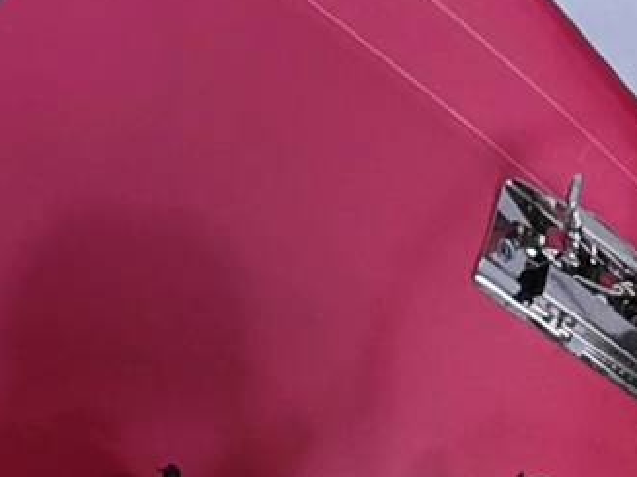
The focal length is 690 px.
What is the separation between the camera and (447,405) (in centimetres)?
15.1

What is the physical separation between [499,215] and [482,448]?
0.056 meters

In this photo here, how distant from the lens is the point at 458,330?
15.4cm

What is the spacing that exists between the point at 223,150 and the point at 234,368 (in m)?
0.043

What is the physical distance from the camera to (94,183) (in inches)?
4.89

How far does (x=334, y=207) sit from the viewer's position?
145 millimetres

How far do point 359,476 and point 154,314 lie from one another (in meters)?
0.055

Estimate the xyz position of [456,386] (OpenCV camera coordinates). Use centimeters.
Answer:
(3.1, 3.4, 15.2)

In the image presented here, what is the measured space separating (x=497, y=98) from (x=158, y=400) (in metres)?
0.107

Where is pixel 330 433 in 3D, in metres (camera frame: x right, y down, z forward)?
(0.002, 0.041, 0.140)

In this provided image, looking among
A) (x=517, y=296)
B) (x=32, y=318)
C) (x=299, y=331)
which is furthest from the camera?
(x=517, y=296)

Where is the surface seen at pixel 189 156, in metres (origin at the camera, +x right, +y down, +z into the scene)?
(-0.025, -0.016, 0.132)

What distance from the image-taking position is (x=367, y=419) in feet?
0.469

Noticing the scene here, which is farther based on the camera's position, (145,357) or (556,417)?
(556,417)

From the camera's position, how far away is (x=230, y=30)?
138mm

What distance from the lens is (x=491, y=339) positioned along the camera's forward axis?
157mm

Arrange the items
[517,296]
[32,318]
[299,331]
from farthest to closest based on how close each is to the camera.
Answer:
[517,296]
[299,331]
[32,318]

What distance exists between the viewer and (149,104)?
0.426 feet

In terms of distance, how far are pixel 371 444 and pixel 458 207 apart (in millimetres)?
57

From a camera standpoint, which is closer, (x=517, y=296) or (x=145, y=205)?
(x=145, y=205)

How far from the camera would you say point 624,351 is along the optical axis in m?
0.174
